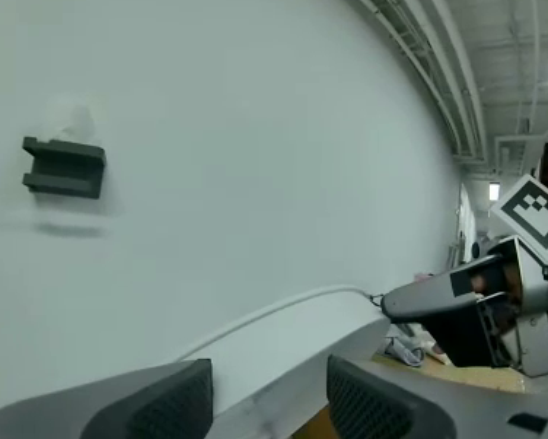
distance camera the point at (197,64)
Use inches.
22.6 inches
Quick one: depth of the point at (203,276), in inches?
23.3 inches
Distance between the point at (265,238) and the point at (417,136) please
Use inches.
69.1 inches
If I drew a straight line from the point at (388,102) to the point at (228,204), how long would it be, in inches?
52.7 inches
How far does the point at (386,168) lie from the point of view of this shot, in inches?
50.3 inches
